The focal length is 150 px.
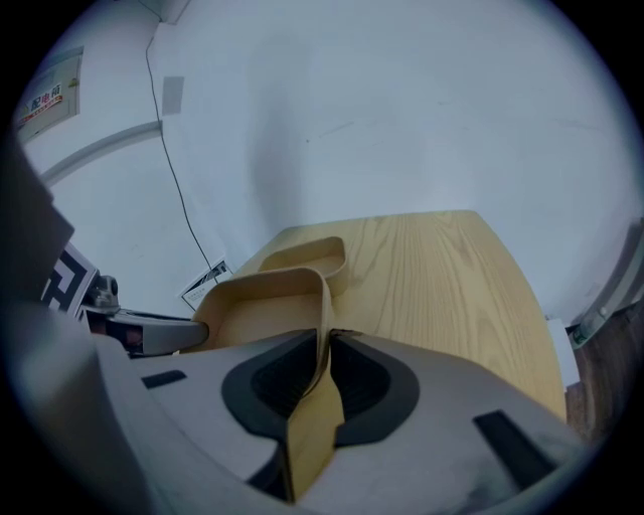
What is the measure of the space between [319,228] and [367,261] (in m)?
0.232

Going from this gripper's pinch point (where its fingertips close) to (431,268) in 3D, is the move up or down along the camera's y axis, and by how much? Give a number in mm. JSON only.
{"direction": "up", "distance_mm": 33}

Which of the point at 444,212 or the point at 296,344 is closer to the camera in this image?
the point at 296,344

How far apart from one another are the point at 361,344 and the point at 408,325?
0.342 ft

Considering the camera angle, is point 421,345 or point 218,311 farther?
point 218,311

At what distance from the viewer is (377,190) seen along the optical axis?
359mm

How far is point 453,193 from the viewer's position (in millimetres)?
278

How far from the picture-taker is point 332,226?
438 mm

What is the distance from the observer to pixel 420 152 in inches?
10.41

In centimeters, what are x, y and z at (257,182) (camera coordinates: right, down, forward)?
(-24.0, -26.3, 49.6)

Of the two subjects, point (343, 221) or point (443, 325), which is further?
point (343, 221)

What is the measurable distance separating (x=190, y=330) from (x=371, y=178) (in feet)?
1.481

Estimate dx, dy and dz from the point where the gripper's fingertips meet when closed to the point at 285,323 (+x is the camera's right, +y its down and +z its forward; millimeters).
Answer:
(-33, 20, 44)

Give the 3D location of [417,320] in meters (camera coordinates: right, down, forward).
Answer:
(0.106, 0.074, 0.149)

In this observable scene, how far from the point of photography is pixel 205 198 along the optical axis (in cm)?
67.1

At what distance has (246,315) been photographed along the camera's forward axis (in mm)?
168

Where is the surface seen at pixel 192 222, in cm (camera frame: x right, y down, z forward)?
(-65.2, -16.1, 61.5)

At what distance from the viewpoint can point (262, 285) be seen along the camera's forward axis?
16.7 centimetres

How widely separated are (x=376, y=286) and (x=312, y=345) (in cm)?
14.8

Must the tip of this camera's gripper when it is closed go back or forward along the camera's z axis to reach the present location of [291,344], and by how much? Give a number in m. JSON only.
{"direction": "back", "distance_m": 0.029}

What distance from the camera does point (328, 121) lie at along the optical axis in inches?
11.81

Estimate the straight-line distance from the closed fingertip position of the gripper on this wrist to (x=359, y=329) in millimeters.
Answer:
85

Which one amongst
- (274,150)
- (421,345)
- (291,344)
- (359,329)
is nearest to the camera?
(291,344)

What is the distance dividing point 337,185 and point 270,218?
0.311 m

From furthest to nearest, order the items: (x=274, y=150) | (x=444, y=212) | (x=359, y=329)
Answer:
(x=274, y=150) → (x=444, y=212) → (x=359, y=329)

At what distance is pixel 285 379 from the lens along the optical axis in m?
0.064

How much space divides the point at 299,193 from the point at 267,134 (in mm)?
213
